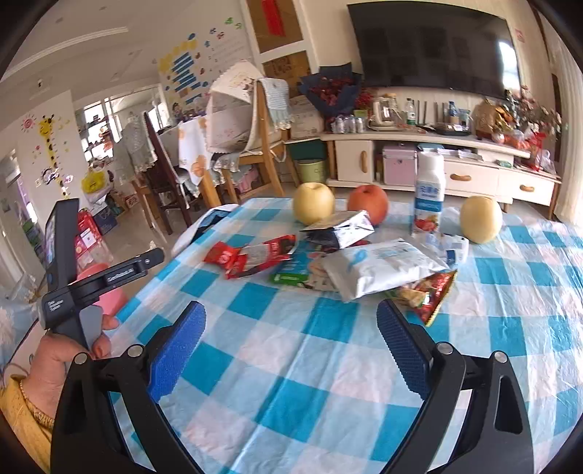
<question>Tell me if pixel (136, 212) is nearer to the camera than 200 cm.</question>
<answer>no</answer>
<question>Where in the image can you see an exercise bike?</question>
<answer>This image doesn't seem to have an exercise bike in it.</answer>
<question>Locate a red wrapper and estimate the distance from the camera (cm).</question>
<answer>(222, 253), 36.4 cm</answer>
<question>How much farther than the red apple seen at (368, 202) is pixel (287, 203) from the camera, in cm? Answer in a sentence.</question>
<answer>Behind the red apple seen at (368, 202), at a greater camera distance, sits pixel (287, 203), by 18.4 cm.</answer>
